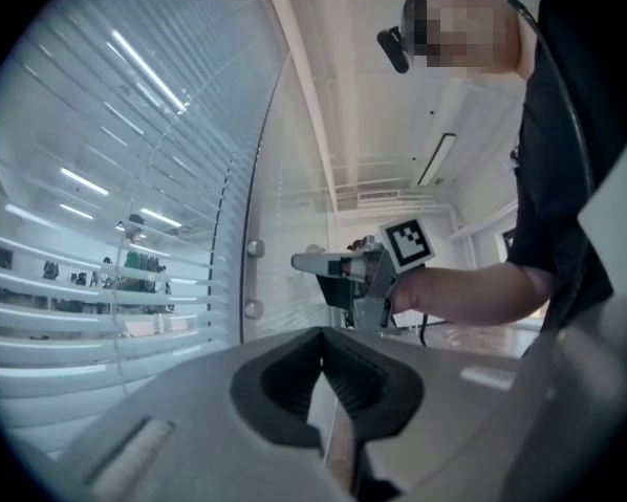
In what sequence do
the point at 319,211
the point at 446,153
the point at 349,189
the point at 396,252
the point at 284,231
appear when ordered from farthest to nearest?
the point at 349,189 → the point at 446,153 → the point at 319,211 → the point at 284,231 → the point at 396,252

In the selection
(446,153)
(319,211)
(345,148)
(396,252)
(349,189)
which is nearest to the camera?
(396,252)

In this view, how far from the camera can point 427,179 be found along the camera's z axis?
2.227 meters

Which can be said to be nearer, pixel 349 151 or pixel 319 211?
pixel 319 211

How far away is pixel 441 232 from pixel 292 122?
405.9 centimetres

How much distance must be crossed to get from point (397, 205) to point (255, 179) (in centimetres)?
350.8

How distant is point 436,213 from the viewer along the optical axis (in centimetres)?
320.7

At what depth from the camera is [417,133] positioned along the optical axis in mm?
2021

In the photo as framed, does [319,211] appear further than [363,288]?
Yes

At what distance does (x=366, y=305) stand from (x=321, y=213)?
40.49 inches

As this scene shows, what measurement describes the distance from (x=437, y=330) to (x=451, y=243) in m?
2.001

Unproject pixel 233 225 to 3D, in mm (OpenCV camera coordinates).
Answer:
(-125, -39, 229)

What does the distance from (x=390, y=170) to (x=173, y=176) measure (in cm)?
364.4

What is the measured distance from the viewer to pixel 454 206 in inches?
113.27

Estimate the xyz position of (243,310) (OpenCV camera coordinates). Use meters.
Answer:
(-0.099, 0.086, 0.208)

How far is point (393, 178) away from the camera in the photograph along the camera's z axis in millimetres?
3112

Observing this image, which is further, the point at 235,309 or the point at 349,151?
the point at 349,151

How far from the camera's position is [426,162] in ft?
8.373

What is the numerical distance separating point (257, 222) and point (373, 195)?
3465 mm

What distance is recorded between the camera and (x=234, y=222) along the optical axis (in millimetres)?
231

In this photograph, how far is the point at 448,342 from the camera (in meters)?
2.440

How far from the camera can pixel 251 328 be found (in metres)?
0.219

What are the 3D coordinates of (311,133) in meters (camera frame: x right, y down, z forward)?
(-0.011, -0.945, 1.099)
